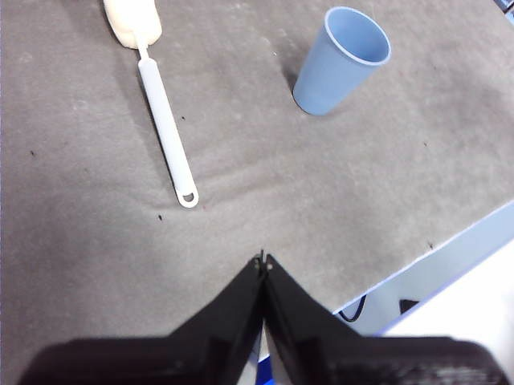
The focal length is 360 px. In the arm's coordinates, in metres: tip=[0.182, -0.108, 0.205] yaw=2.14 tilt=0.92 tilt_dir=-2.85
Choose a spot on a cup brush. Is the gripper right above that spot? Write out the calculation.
Cup brush: pixel (160, 113)
Going straight down, the gripper lands at: (180, 340)
Gap right in the picture ≈ -0.046 m
Gap up in the picture ≈ 0.210 m
Picture right, in the arm's axes = (cos(yaw), sin(yaw)) = (cos(2.14), sin(2.14)) = (-0.539, 0.842)
Picture up, in the arm's axes = (-sin(yaw), cos(yaw)) = (-0.842, -0.539)
Move = gap right × picture right + gap up × picture up = -0.046 × (-0.539, 0.842) + 0.210 × (-0.842, -0.539) = (-0.152, -0.152) m
Target = tip + move = (0.182, -0.108) + (-0.152, -0.152) = (0.030, -0.260) m
Length of the move = √((-0.152)² + (-0.152)²) = 0.215 m
Lined up (within 0.02 m)? 0.215 ≥ 0.02, so no
